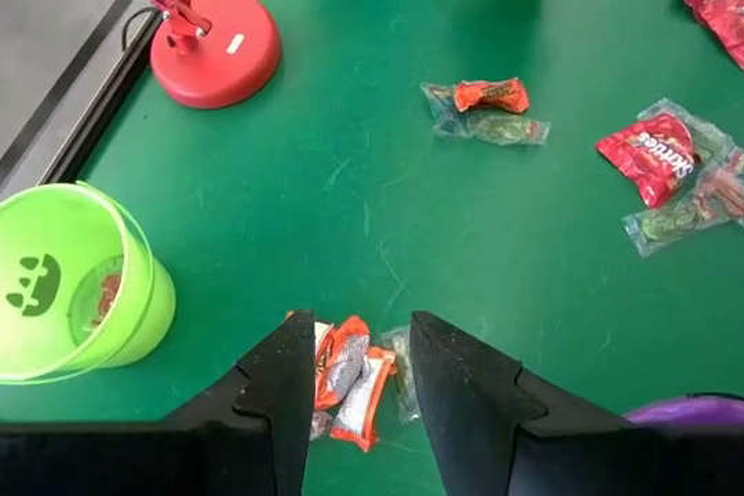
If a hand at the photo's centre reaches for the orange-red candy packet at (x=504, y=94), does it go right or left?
Right.

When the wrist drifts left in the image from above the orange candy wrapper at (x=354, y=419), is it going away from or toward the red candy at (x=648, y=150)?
Away from.

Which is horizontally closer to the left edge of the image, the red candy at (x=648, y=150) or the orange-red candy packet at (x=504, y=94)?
The orange-red candy packet.

